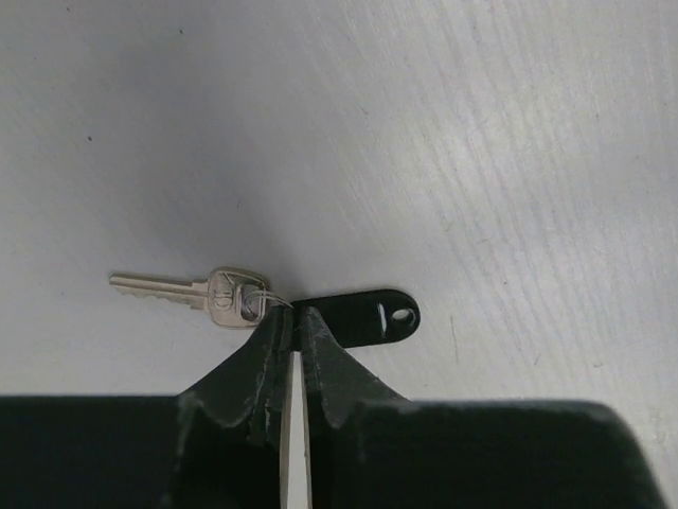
Depth check: which is nearer the camera, the surface at column 441, row 51 or the surface at column 451, row 264?
The surface at column 441, row 51, I think.
How much distance separates the camera from the surface at column 557, row 156?
Around 120mm.
how far away is the surface at column 274, row 319 from the camera in this shot
It's about 125mm away.
Calculate the distance from the surface at column 163, row 391 to the surface at column 194, row 322.
~46mm
